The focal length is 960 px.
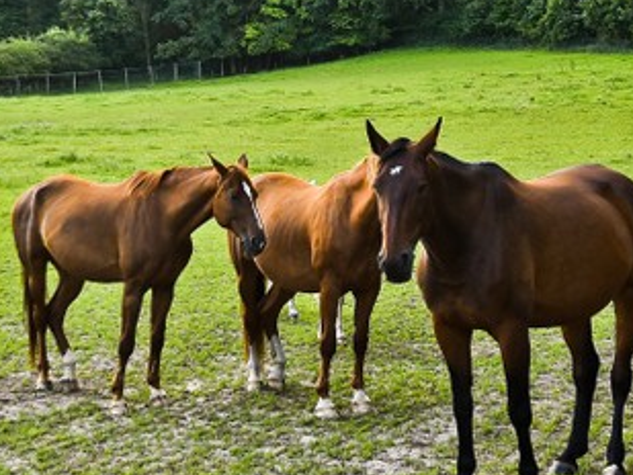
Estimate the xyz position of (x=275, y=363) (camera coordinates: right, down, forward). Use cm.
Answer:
(-39, 113, 885)

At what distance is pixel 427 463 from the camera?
6741mm

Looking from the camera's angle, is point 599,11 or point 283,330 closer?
point 283,330

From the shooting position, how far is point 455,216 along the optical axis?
577 centimetres

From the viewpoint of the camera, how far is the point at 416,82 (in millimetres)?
49348

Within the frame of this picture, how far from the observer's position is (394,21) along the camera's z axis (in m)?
76.9

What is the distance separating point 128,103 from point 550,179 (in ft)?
144

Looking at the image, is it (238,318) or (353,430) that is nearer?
(353,430)

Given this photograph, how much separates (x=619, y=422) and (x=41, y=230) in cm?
524

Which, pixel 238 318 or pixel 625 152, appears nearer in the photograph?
pixel 238 318

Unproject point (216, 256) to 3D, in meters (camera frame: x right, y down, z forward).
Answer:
(-1.66, 0.30, 15.68)

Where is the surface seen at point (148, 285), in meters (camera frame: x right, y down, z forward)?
(-1.48, 0.42, 8.41)

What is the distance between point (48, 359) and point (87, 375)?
1.36 ft

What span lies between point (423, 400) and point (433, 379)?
615mm

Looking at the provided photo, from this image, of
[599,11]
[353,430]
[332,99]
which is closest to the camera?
[353,430]

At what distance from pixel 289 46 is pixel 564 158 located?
52.6 metres

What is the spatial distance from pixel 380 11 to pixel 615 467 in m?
70.0

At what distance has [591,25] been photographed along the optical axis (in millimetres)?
61767

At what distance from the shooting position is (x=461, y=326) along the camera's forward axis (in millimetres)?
5893

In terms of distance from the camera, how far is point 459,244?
5772 mm

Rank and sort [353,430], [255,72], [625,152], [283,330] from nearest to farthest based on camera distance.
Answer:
[353,430] < [283,330] < [625,152] < [255,72]

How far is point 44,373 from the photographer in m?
8.67

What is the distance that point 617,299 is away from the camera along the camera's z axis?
6609 millimetres
